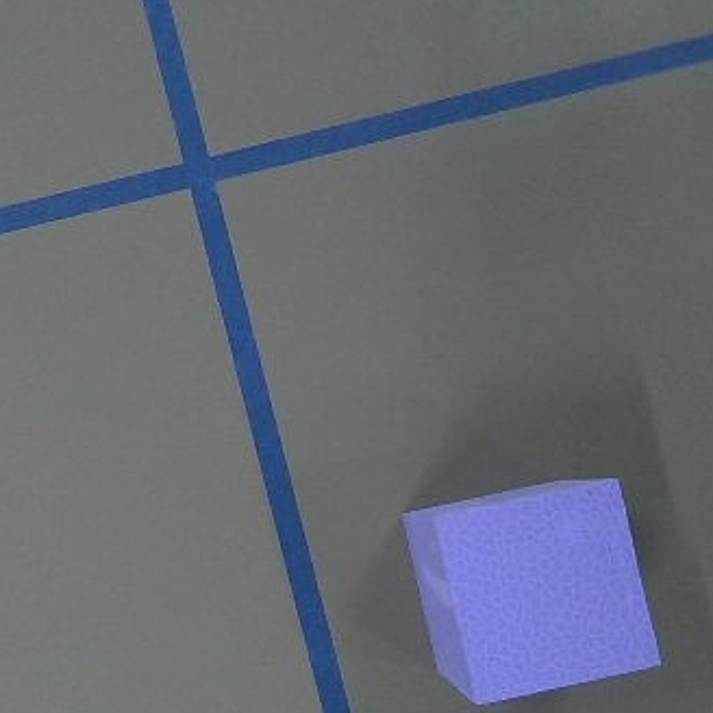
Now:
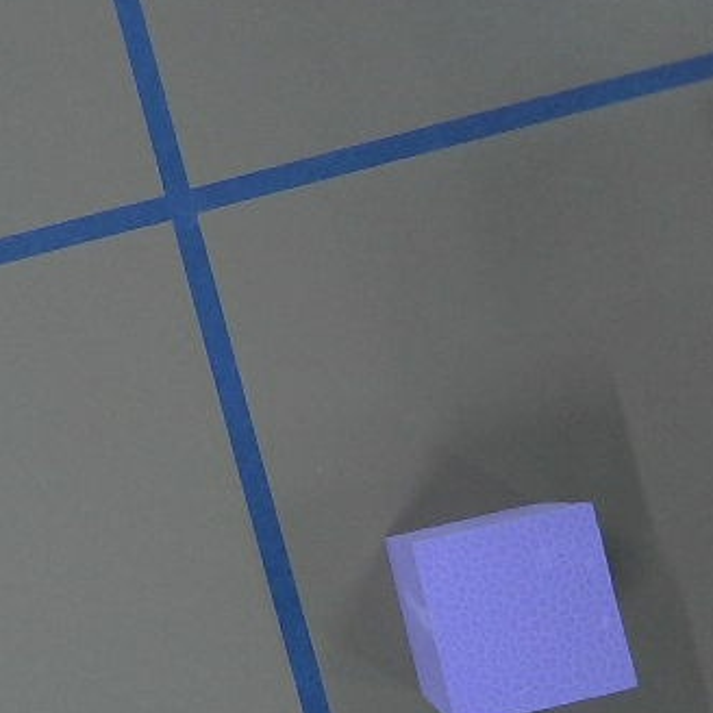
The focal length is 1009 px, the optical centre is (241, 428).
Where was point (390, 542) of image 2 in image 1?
[408, 518]
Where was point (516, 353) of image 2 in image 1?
[538, 328]
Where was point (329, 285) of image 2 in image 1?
[349, 257]
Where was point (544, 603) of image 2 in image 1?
[568, 578]
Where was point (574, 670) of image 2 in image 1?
[598, 647]
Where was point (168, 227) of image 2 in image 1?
[186, 195]
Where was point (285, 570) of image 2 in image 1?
[301, 546]
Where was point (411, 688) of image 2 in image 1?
[427, 667]
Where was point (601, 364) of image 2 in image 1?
[624, 341]
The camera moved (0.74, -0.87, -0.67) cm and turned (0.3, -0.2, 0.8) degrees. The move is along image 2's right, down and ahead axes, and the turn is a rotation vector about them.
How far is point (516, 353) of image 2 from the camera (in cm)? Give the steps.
Match in image 1: (538, 328)
Lens distortion: small
Corrected for the turn = (538, 328) rotated by (-0.3, 0.2, -0.8) degrees = (540, 329)
Parallax in x = 540 - 516 = 24 px
Pixels from centre = 540 - 241 = 299 px
Depth = (focal length · move right - pixels from centre · move ahead) / parallax = (1009 · 0.74 - 299 · (-0.67)) / 24 = (746.66 - (-200.33)) / 24 = 946.99 / 24 = 39.5 cm
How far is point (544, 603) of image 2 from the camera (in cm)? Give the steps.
Match in image 1: (568, 578)
Lens distortion: small
Corrected for the turn = (568, 578) rotated by (-0.3, 0.2, -0.8) degrees = (574, 579)
Parallax in x = 574 - 544 = 30 px
Pixels from centre = 574 - 241 = 333 px
Depth = (focal length · move right - pixels from centre · move ahead) / parallax = (1009 · 0.74 - 333 · (-0.67)) / 30 = (746.66 - (-223.11)) / 30 = 969.77 / 30 = 32.3 cm
